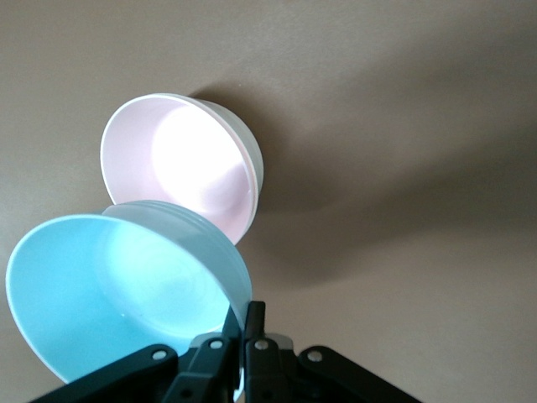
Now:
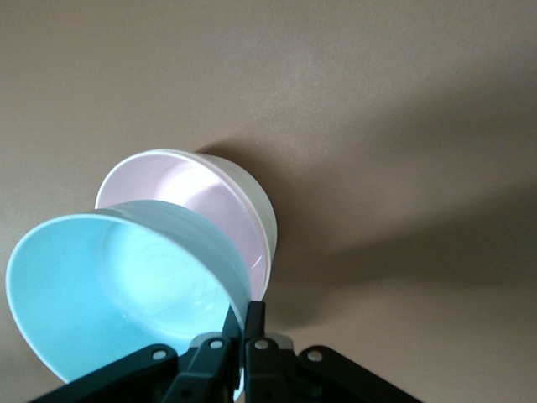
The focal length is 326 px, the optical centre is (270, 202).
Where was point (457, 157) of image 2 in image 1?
[414, 84]
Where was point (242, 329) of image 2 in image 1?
on the gripper
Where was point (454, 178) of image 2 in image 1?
[412, 103]
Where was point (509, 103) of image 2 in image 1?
[456, 30]
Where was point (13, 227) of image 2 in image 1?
[22, 187]
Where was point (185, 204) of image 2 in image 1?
[179, 148]
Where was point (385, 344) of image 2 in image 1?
[362, 257]
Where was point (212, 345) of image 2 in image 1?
on the gripper
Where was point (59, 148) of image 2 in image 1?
[57, 106]
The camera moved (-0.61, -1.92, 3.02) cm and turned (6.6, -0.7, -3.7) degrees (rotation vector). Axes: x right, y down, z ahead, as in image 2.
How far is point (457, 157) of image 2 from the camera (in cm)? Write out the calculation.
Match in image 1: (414, 84)
Lens distortion: small
With the camera's turn undone = (414, 84) rotated by (-6.6, 0.7, 3.7) degrees = (420, 134)
Disparity in x = 420 - 457 = -37 px
Pixels from centre = 420 - 270 = 150 px
Depth = (focal length * move right - pixels from centre * move ahead) / disparity = (326 * (-0.61) - 150 * 3.02) / (-37) = (-198.86 - 453) / (-37) = -651.86 / (-37) = 17.6 cm
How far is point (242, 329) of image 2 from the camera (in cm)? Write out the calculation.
Match in image 1: it moves with the camera, so can't triangulate
Depth: about 13.2 cm
